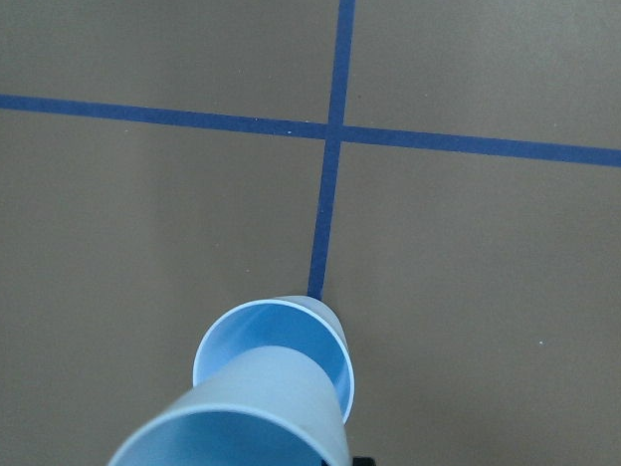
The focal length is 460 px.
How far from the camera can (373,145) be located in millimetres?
289

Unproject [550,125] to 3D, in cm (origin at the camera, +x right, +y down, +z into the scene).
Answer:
(14.3, -6.4, 27.4)

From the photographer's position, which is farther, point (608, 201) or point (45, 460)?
point (45, 460)

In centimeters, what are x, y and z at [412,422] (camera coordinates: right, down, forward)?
(6.4, 11.9, 28.8)

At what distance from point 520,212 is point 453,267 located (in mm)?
52

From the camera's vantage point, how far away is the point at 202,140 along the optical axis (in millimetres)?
303

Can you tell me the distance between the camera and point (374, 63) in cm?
28.8

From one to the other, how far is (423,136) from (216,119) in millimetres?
134

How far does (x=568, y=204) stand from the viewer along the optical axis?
0.898ft

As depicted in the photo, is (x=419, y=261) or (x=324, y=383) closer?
(x=324, y=383)

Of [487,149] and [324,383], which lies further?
[487,149]

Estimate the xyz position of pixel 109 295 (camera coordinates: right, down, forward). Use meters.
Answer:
(-0.138, 0.043, 0.314)

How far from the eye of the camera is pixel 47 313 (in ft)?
1.052

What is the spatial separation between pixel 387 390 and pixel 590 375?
120 mm

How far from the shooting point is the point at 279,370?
0.160m

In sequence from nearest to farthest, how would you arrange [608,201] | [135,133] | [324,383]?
[324,383], [608,201], [135,133]

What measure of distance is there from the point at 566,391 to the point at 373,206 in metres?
0.160

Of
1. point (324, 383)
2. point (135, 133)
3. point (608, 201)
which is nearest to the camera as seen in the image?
point (324, 383)

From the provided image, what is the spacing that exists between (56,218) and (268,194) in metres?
0.152

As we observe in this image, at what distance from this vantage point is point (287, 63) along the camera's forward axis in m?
0.295

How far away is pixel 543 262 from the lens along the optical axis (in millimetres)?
276

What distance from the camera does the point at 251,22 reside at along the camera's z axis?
0.298 metres

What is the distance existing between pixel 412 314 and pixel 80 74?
0.275 metres
